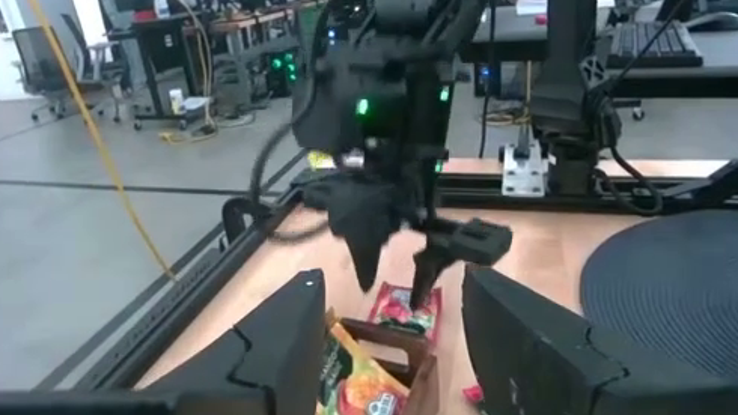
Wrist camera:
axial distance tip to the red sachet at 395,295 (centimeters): 30.9
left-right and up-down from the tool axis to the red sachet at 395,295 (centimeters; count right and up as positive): (3.7, -19.5)
